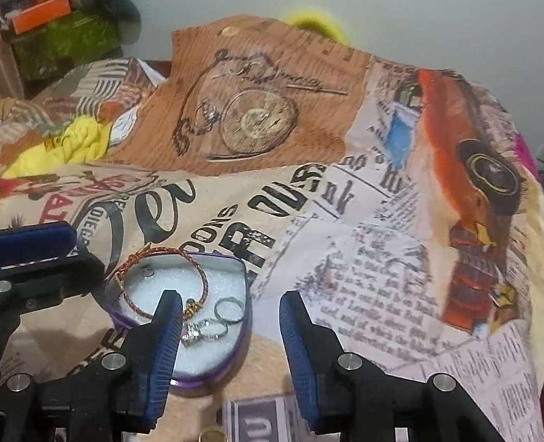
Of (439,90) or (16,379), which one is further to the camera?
(439,90)

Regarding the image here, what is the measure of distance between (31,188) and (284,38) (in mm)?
548

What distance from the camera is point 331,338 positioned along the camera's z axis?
3.69 inches

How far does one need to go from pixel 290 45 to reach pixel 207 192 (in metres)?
0.424

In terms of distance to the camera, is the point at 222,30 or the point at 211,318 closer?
the point at 211,318

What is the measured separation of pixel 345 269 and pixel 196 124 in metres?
0.364

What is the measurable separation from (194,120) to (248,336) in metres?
0.395

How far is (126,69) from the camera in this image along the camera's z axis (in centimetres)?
85.9

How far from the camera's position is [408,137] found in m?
0.495

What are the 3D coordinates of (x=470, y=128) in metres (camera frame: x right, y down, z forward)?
(0.389, -0.174, 0.517)

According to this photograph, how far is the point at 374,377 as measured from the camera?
7.4 centimetres

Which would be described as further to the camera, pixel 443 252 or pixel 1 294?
pixel 443 252

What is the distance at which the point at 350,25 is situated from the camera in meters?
1.109

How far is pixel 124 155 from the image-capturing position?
1.709ft

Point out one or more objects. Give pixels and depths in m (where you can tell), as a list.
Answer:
- printed bedspread [368, 253]: 0.269 m
- purple-rimmed tin [232, 349]: 0.179 m
- red-gold braided bracelet [154, 266]

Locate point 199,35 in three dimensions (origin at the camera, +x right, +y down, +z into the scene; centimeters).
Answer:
(-13.0, -36.5, 54.4)

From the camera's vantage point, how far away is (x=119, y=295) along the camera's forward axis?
19.0 centimetres

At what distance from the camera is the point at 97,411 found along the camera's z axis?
5.5 centimetres
